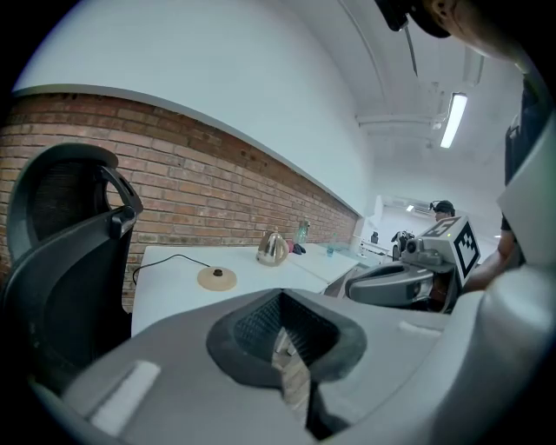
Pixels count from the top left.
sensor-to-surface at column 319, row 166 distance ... 119.2 cm
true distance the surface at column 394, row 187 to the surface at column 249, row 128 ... 396.4 cm
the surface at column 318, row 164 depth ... 117.5 cm
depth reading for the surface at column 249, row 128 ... 63.5 cm
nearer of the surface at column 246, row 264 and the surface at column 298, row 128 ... the surface at column 246, row 264
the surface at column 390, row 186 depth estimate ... 293.2 cm
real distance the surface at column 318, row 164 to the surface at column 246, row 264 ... 107.5 cm
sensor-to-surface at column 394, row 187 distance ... 286.4 cm
